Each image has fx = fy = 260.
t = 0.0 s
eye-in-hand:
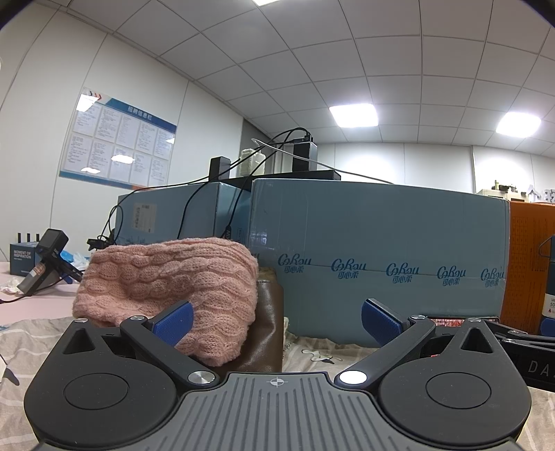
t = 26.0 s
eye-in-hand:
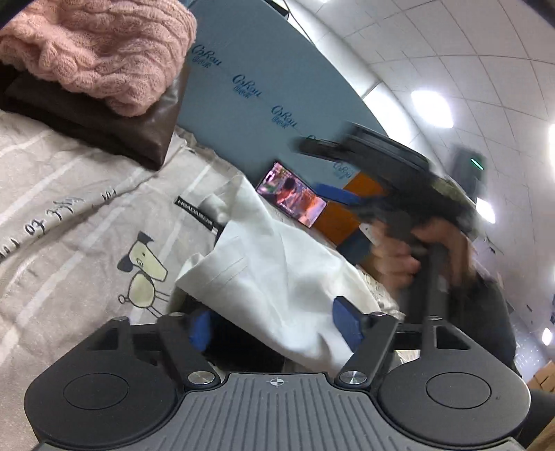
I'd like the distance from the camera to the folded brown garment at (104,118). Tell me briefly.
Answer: I'd say 16.8 cm.
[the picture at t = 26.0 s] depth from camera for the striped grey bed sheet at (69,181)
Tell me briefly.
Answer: Close to 13.1 cm.
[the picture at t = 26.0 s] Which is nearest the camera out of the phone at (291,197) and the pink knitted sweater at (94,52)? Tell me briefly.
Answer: It's the pink knitted sweater.
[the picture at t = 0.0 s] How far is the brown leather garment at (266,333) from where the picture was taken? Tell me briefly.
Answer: Depth: 27.5 cm.
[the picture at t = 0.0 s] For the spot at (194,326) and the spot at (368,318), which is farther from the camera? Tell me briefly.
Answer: The spot at (194,326) is more distant.
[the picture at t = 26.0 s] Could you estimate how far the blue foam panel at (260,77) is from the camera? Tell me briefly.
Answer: Roughly 37.0 cm.
